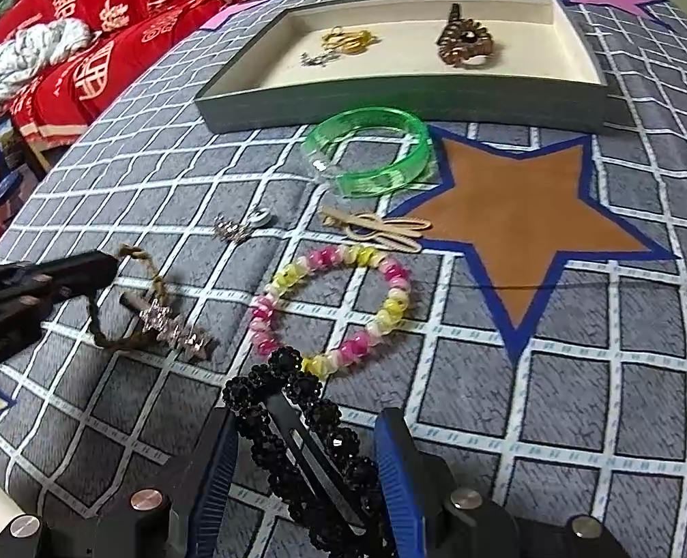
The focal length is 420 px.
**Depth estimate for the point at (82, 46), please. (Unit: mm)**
1495

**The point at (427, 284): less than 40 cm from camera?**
yes

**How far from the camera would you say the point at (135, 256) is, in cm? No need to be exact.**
23

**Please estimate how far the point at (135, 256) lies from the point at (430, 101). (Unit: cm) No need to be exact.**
20

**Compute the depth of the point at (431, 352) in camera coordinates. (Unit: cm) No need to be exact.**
16

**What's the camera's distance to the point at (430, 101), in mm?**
242

